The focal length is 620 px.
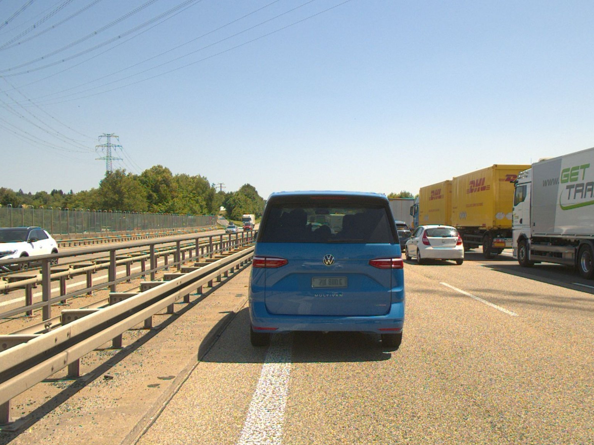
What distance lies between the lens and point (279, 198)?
715 cm

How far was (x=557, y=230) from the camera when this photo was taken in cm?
1977

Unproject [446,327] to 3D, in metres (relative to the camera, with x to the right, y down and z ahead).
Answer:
(2.22, 1.49, 9.13)

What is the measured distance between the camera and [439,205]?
122ft

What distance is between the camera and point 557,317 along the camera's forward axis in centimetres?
1028

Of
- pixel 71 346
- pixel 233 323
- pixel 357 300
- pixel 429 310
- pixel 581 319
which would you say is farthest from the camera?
pixel 429 310

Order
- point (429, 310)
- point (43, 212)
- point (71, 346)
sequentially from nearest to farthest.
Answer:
point (71, 346) < point (429, 310) < point (43, 212)

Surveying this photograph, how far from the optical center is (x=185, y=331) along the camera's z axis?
27.0ft

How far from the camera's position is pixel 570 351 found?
744 centimetres

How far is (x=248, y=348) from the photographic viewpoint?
7501mm

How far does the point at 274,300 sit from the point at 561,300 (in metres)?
7.98

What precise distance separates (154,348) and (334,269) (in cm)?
223

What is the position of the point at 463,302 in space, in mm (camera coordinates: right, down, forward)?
(3257, 1494, 11959)

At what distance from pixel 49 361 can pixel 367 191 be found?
4282 millimetres

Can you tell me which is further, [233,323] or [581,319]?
[581,319]

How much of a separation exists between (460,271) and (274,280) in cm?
1408

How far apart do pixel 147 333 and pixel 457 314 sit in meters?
5.19

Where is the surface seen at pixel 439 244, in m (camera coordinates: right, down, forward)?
(5.49, 0.82, 23.57)

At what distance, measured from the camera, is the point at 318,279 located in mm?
7026

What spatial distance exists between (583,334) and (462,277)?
9419mm

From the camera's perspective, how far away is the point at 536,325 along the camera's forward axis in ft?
30.4

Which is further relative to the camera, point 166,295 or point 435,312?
point 435,312

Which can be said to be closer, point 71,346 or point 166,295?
point 71,346
